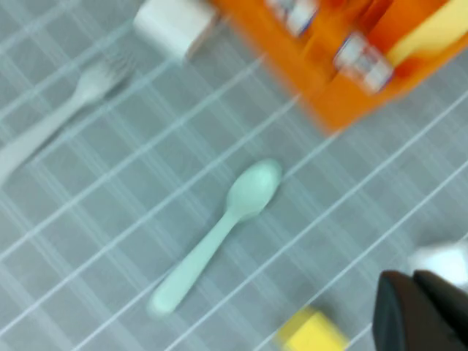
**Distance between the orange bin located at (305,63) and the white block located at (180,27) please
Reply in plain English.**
They're about 0.108 m apart.

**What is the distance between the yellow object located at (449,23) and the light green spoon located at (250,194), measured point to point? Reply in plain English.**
Around 0.192 m.

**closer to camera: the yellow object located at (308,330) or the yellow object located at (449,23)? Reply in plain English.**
The yellow object located at (449,23) is in front.

